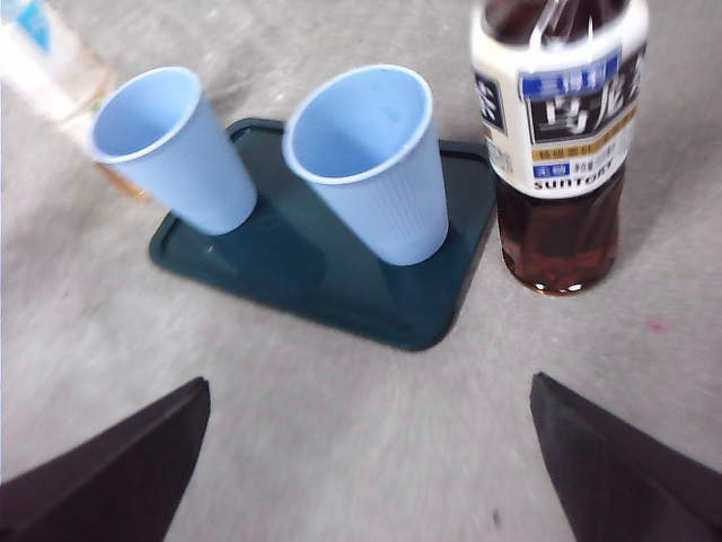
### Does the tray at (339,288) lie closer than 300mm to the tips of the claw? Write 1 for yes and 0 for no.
1

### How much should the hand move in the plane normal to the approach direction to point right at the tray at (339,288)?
left by 22mm / down by 68mm

